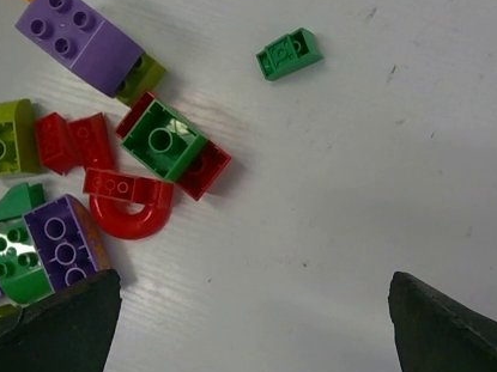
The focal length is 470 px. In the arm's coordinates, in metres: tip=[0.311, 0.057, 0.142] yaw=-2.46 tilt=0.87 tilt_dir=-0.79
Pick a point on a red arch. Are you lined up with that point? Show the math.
Red arch: at (132, 205)
Going straight down, the gripper lands at: (289, 252)
Gap right in the image ≈ -0.096 m
Gap up in the image ≈ 0.028 m
Image right, in the arm's axes = (cos(yaw), sin(yaw)) = (cos(-2.46), sin(-2.46)) = (-0.777, -0.630)
Image up, in the arm's axes = (-sin(yaw), cos(yaw)) = (0.630, -0.777)
Move = gap right × image right + gap up × image up = -0.096 × (-0.777, -0.630) + 0.028 × (0.630, -0.777) = (0.092, 0.039) m
New position = tip + move = (0.311, 0.057) + (0.092, 0.039) = (0.403, 0.096) m
Length of the move = √(0.092² + 0.039²) = 0.100 m
Lined up (within 0.02 m)? 0.100 ≥ 0.02, so no
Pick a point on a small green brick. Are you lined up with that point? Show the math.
Small green brick: at (288, 54)
Going straight down, the gripper lands at: (289, 252)
Gap right in the image ≈ 0.001 m
Gap up in the image ≈ 0.112 m
Image right, in the arm's axes = (cos(yaw), sin(yaw)) = (cos(-2.46), sin(-2.46)) = (-0.777, -0.630)
Image up, in the arm's axes = (-sin(yaw), cos(yaw)) = (0.630, -0.777)
Move = gap right × image right + gap up × image up = 0.001 × (-0.777, -0.630) + 0.112 × (0.630, -0.777) = (0.070, -0.088) m
New position = tip + move = (0.311, 0.057) + (0.070, -0.088) = (0.381, -0.031) m
Length of the move = √(0.070² + (-0.088)²) = 0.112 m
Lined up (within 0.02 m)? 0.112 ≥ 0.02, so no
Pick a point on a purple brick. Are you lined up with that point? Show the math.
Purple brick: at (77, 34)
Going straight down, the gripper lands at: (289, 252)
Gap right in the image ≈ -0.101 m
Gap up in the image ≈ 0.113 m
Image right, in the arm's axes = (cos(yaw), sin(yaw)) = (cos(-2.46), sin(-2.46)) = (-0.777, -0.630)
Image up, in the arm's axes = (-sin(yaw), cos(yaw)) = (0.630, -0.777)
Move = gap right × image right + gap up × image up = -0.101 × (-0.777, -0.630) + 0.113 × (0.630, -0.777) = (0.150, -0.024) m
New position = tip + move = (0.311, 0.057) + (0.150, -0.024) = (0.461, 0.033) m
Length of the move = √(0.150² + (-0.024)²) = 0.152 m
Lined up (within 0.02 m)? 0.152 ≥ 0.02, so no
